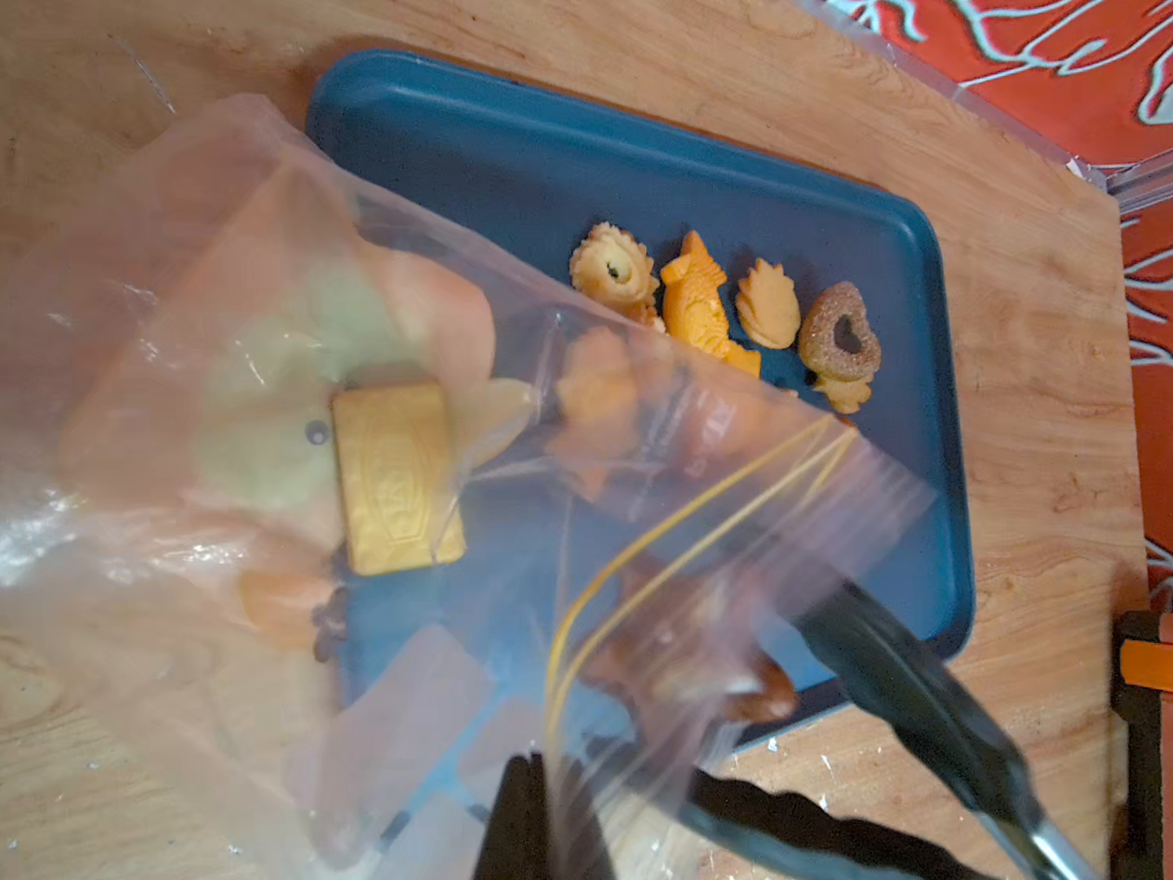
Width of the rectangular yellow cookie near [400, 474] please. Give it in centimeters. 3.9
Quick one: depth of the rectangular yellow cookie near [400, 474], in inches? 7.4
